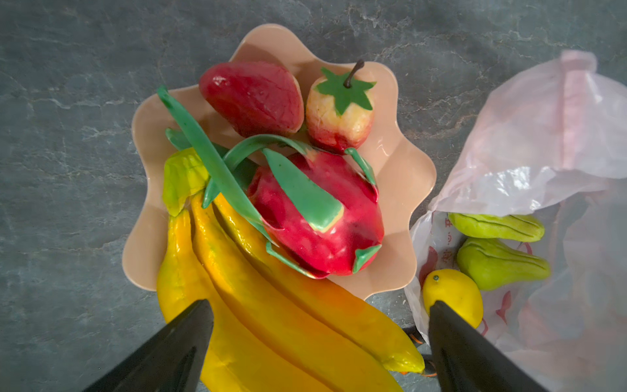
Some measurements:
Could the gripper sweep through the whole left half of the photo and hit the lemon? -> no
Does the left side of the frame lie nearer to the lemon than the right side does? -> no
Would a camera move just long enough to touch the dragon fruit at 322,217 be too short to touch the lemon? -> yes
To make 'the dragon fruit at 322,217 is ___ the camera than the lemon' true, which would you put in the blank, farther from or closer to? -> closer to
